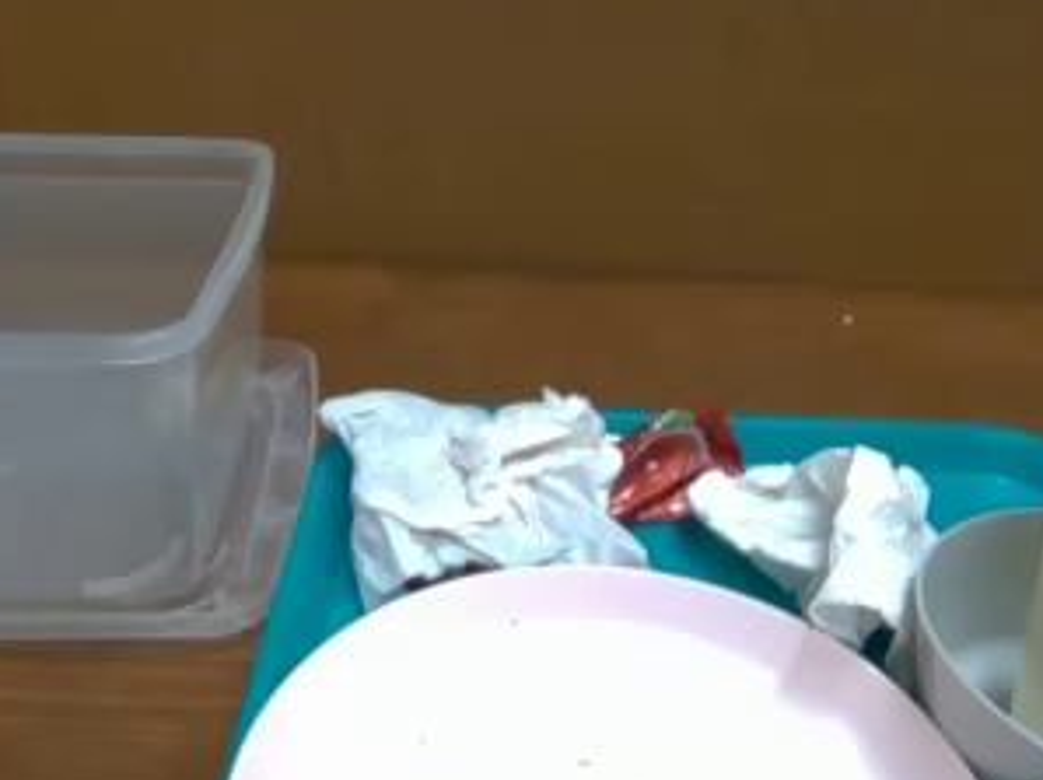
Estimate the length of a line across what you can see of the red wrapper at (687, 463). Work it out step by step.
True size ≈ 4.3 cm
Edges: (625, 468), (740, 459)
Apparent size = √((740 - 625)² + (468 - 459)²) = 115 px
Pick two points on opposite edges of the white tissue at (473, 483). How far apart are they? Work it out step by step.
True size ≈ 9.2 cm
Edges: (355, 502), (617, 461)
Apparent size = √((617 - 355)² + (502 - 461)²) = 265 px
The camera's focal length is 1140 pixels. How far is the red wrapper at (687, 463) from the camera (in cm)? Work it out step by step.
Depth = focal length · true size / apparent size = 1140 · 4.3 / 115 = 42.6 cm
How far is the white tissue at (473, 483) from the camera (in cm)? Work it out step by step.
Depth = focal length · true size / apparent size = 1140 · 9.2 / 265 = 39.6 cm
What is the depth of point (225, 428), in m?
0.399
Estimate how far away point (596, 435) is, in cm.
39.8
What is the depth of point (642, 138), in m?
0.578
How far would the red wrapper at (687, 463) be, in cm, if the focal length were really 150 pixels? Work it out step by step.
Depth = focal length · true size / apparent size = 150 · 4.3 / 115 = 5.6 cm
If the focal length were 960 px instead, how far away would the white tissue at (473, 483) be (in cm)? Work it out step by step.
Depth = focal length · true size / apparent size = 960 · 9.2 / 265 = 33.3 cm
